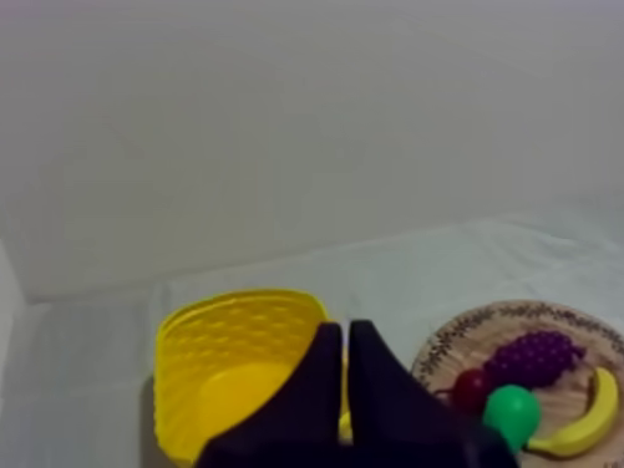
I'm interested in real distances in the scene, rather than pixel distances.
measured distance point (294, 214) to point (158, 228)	8.8 inches
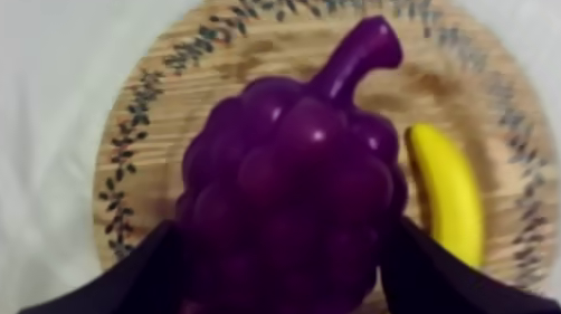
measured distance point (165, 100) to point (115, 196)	3.1 inches
